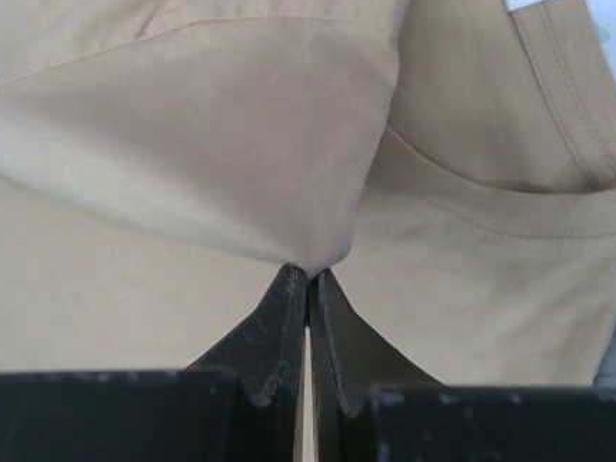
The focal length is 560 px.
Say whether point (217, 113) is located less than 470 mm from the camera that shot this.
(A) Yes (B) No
A
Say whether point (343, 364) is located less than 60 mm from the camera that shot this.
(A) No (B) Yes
A
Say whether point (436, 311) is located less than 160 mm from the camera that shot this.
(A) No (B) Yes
A
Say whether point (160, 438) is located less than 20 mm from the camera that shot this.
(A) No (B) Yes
A
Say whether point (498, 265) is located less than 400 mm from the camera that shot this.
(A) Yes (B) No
A
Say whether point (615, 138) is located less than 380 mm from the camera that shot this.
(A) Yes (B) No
A
